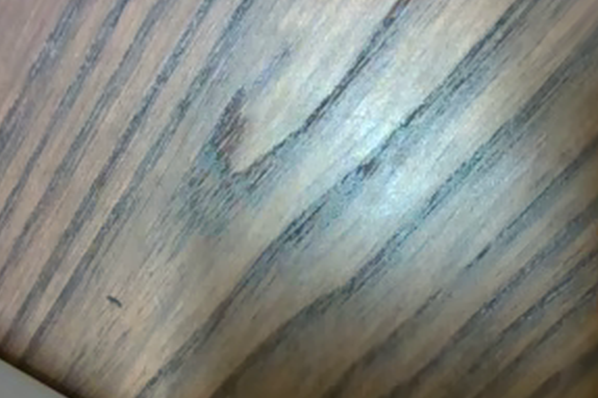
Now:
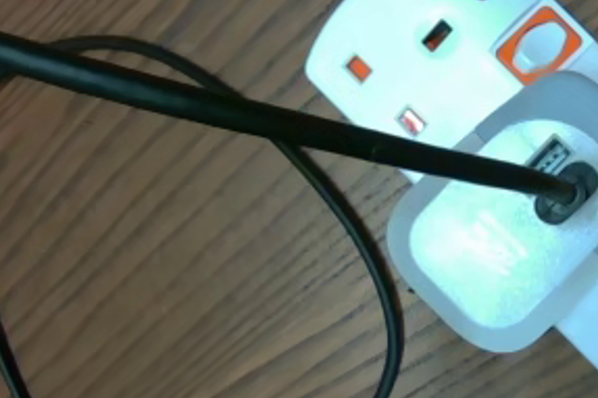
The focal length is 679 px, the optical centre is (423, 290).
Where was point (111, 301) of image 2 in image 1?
out of view
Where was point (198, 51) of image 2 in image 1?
out of view
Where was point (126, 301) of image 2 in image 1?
out of view
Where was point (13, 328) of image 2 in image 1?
out of view
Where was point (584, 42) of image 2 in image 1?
out of view
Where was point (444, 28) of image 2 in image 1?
out of view
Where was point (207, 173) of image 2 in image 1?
out of view
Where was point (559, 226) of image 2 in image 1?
out of view
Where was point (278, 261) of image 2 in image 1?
out of view
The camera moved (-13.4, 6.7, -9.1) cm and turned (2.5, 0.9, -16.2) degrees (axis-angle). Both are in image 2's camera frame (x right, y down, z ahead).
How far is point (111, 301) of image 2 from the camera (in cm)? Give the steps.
Match in image 1: out of view, so can't triangulate
Depth ≈ 25.9 cm
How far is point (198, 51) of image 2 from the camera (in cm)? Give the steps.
Match in image 1: out of view, so can't triangulate
Depth ≈ 23.7 cm
